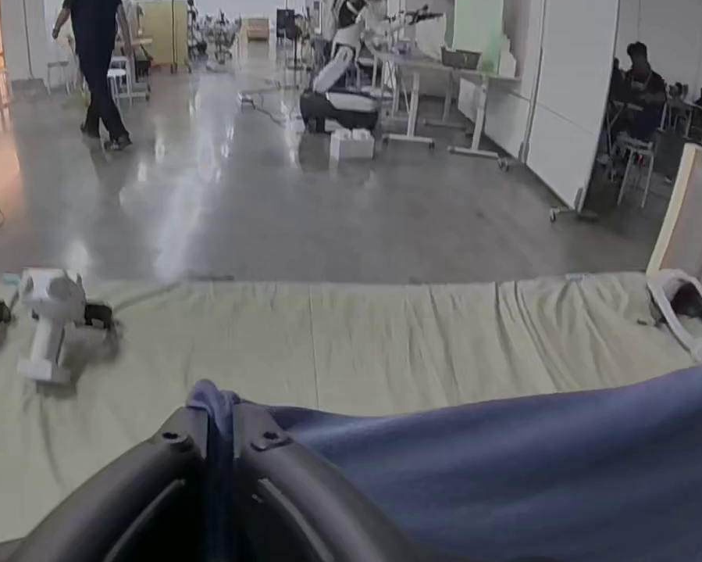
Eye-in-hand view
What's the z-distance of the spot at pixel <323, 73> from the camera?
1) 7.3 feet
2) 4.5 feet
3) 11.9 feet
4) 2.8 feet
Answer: 3
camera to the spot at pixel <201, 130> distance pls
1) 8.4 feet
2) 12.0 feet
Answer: 2
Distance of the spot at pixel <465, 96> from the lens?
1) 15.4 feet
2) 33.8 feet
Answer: 1
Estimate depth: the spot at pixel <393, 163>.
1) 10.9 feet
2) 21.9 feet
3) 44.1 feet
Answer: 1
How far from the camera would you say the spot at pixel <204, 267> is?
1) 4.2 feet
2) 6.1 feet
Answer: 2
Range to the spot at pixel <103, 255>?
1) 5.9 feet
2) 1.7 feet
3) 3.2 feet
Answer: 1
